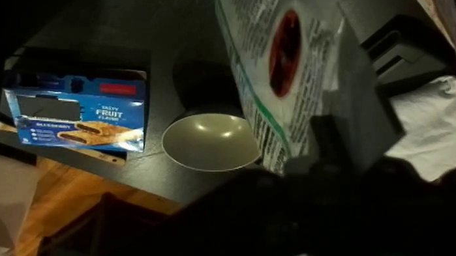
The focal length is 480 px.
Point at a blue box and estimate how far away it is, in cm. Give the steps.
Pixel: (79, 112)
Edge pixels: (9, 106), (145, 116)
Size in pixels = √((145 − 9)² + (116 − 106)²) = 136 px
Actual size ≈ 19.6 cm
Depth = focal length × actual size ÷ size in pixels = 480 × 19.6 ÷ 136 = 69.2 cm
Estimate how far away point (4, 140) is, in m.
0.798
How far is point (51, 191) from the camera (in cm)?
247.5
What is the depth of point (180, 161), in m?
0.800
